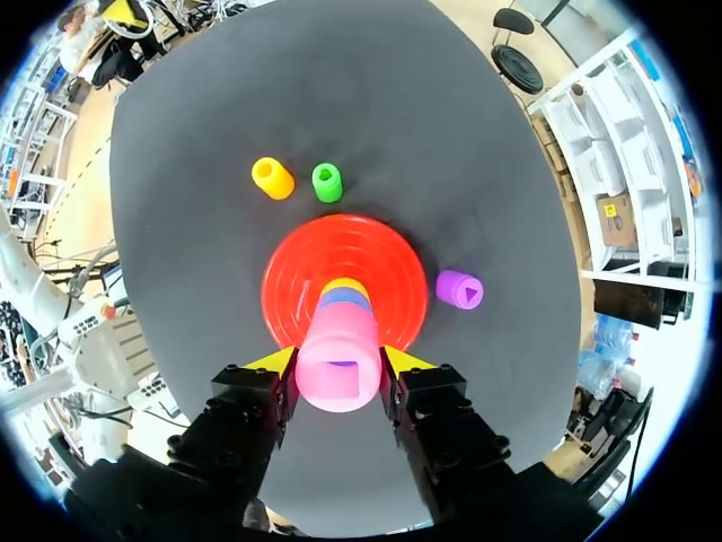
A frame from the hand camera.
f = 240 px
(1) Which is nearer in depth, the purple cylinder located at (458, 289) or the spot at pixel (284, 102)?
Solution: The purple cylinder located at (458, 289)
(2) What depth would a depth sensor at the camera report for the spot at pixel (234, 289)? A rough figure will do.
Solution: Approx. 25 cm
(3) Guess how far the spot at pixel (309, 294) is from the lens. A rough figure will do.
Solution: Approx. 22 cm
